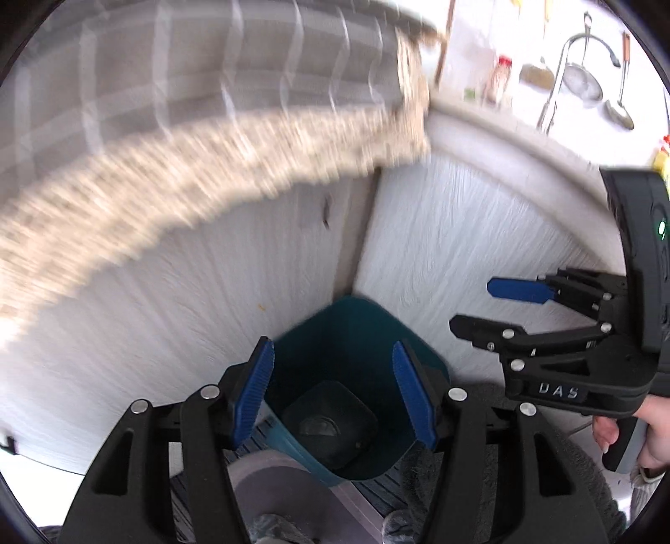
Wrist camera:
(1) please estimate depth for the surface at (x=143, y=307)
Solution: 15.2 centimeters
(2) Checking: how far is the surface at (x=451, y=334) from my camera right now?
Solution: 30.2 centimeters
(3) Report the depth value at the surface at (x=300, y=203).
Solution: 20.9 centimeters
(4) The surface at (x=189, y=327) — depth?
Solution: 19.8 centimeters
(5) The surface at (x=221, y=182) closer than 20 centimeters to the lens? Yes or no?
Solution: yes
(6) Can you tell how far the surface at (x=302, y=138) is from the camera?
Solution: 11.4 centimeters
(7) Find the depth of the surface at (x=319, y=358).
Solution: 44.7 centimeters
